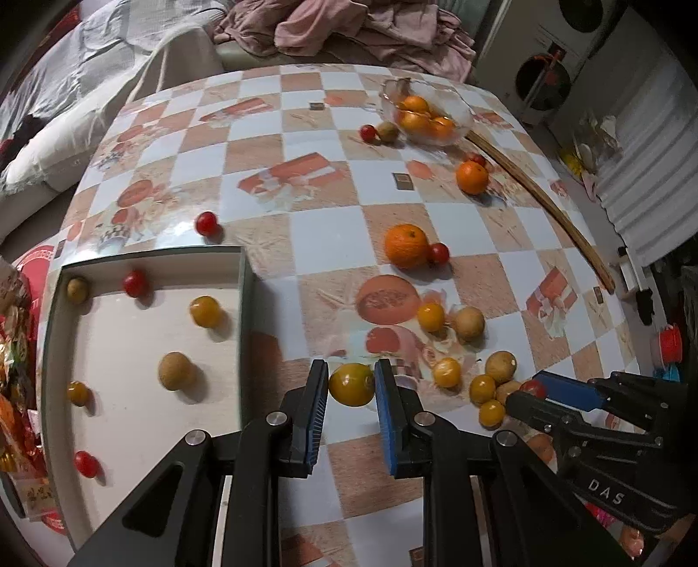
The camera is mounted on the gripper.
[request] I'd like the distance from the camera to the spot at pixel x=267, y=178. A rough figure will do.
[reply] 237 mm.
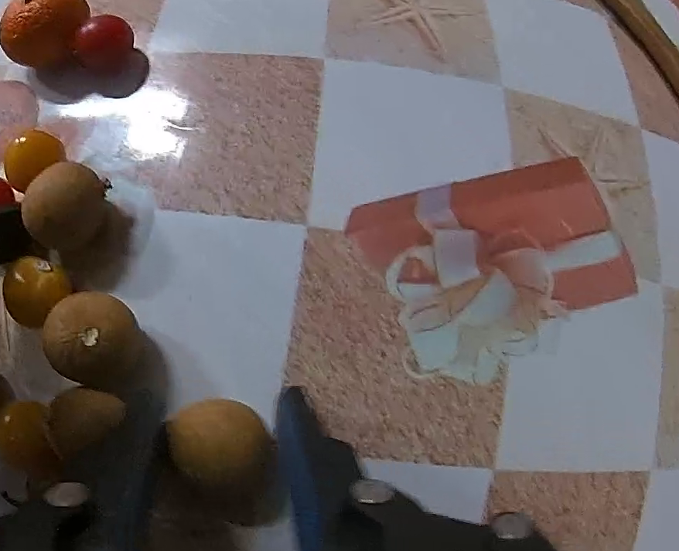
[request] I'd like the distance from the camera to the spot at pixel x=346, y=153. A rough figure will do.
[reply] 146 mm.
